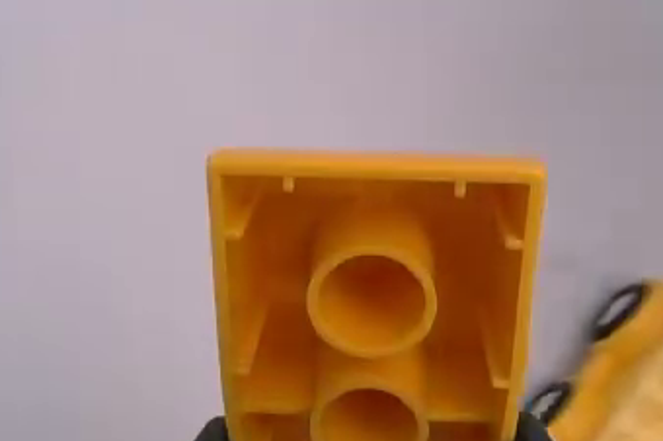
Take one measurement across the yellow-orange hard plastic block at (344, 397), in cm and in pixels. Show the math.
True size ≈ 3.3 cm
Edges: (224, 394), (516, 402)
Size in pixels = √((516 - 224)² + (402 - 394)²) = 292 px
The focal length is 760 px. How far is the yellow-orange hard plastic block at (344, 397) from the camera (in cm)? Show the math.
Depth = focal length · true size / size in pixels = 760 · 3.3 / 292 = 8.6 cm
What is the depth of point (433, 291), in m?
0.08
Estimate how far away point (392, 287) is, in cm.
9.0
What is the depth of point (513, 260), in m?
0.08
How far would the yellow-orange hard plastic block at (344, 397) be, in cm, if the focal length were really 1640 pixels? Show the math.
Depth = focal length · true size / size in pixels = 1640 · 3.3 / 292 = 18.5 cm
